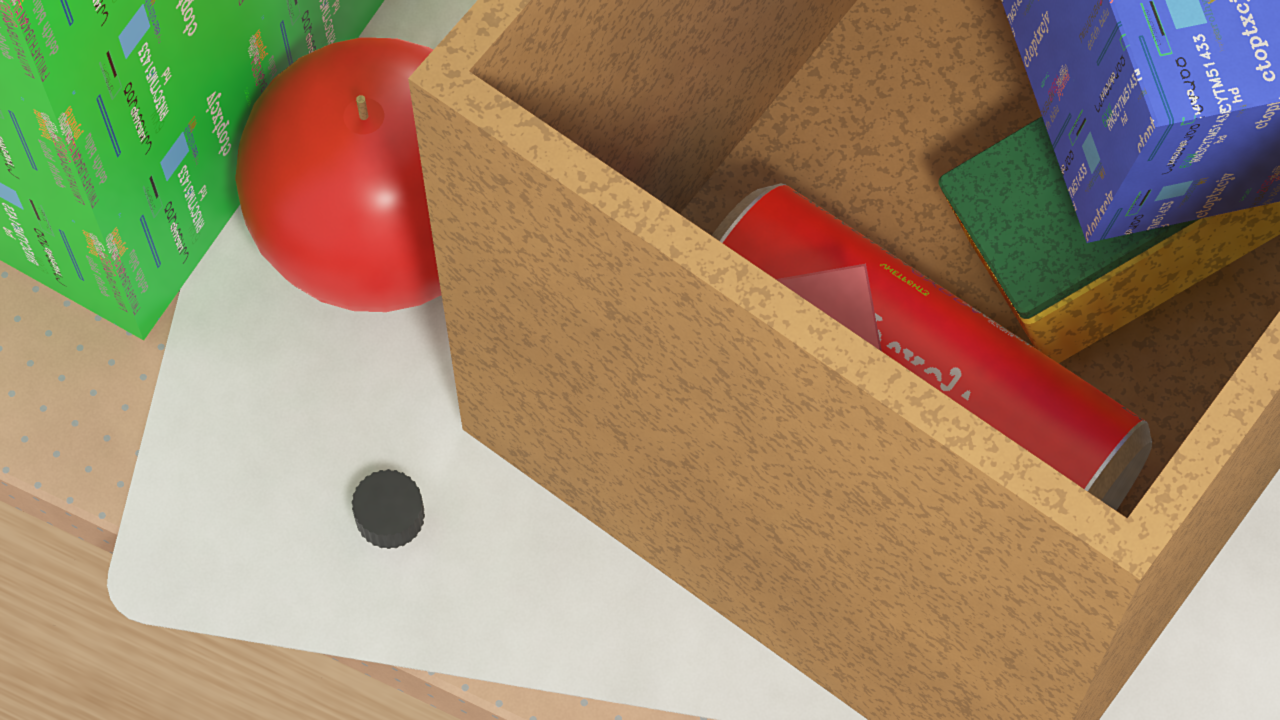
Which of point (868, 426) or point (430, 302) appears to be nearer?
point (868, 426)

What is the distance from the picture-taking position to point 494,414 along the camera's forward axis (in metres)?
0.852

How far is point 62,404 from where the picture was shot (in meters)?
0.890

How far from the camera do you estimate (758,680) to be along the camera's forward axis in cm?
85.6

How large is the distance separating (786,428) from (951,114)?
0.805ft

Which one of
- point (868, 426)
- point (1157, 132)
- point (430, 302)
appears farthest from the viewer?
point (430, 302)

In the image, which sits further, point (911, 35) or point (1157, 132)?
point (911, 35)

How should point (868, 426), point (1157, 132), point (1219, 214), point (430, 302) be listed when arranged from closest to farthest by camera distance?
1. point (868, 426)
2. point (1157, 132)
3. point (1219, 214)
4. point (430, 302)

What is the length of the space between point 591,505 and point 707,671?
0.058 meters

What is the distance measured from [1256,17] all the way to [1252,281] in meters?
0.147

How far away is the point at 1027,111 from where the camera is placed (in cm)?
92.3

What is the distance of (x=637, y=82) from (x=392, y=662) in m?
0.186

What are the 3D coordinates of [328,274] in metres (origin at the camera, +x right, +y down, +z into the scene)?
(-0.089, -0.024, 0.853)

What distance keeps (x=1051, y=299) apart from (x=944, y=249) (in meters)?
0.065

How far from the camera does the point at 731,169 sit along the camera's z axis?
0.915 meters

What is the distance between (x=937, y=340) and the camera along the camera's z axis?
0.834 meters

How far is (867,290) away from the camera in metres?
0.806

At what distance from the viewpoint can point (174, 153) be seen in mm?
846

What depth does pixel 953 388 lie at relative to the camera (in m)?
0.828

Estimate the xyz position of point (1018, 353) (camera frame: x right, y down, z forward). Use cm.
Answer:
(10.6, -0.2, 83.7)

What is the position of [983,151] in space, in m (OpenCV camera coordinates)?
(0.101, -0.061, 0.876)

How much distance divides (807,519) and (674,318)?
3.13 inches

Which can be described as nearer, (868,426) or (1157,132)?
(868,426)
